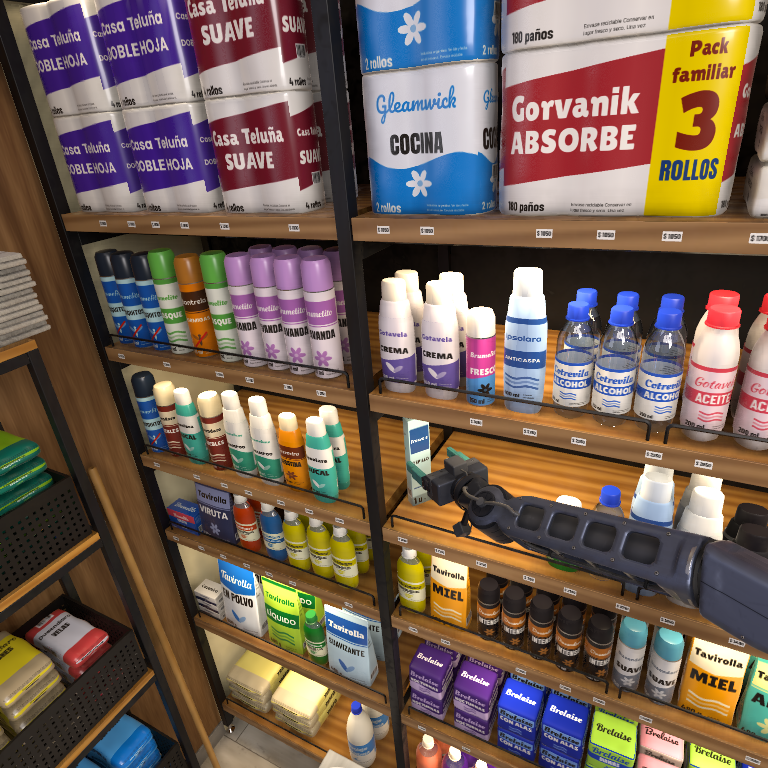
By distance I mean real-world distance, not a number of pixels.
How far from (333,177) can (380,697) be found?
4.417 feet

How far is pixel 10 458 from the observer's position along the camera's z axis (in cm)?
97.3

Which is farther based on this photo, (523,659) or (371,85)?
(523,659)

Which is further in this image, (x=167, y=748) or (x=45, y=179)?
(x=167, y=748)

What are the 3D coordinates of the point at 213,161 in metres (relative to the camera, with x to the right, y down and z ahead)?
(-0.323, -0.421, 1.032)

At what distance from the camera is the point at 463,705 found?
133.6 centimetres

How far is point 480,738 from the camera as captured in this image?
1.344 m

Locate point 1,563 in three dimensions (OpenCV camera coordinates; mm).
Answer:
(-665, 312, 948)

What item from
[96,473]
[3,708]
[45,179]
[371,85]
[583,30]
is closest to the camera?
[583,30]

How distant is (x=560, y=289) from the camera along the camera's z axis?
3.918 ft

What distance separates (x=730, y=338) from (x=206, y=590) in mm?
1627

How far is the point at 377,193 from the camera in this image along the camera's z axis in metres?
0.868

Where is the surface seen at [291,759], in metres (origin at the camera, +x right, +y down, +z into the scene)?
(-0.333, 1.353, 1.965)

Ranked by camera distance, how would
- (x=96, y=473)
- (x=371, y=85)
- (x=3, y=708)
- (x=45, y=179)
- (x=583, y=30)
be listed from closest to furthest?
1. (x=583, y=30)
2. (x=371, y=85)
3. (x=3, y=708)
4. (x=45, y=179)
5. (x=96, y=473)

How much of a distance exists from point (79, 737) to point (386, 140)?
132.0cm

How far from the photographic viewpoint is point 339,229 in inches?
35.21

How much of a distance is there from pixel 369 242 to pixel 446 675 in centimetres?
108.8

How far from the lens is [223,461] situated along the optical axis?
1390 mm

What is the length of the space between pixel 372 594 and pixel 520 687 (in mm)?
414

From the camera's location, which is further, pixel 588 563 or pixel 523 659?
pixel 523 659

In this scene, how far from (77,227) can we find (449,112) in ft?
2.939

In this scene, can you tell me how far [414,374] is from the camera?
1.002m

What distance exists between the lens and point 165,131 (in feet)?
3.320
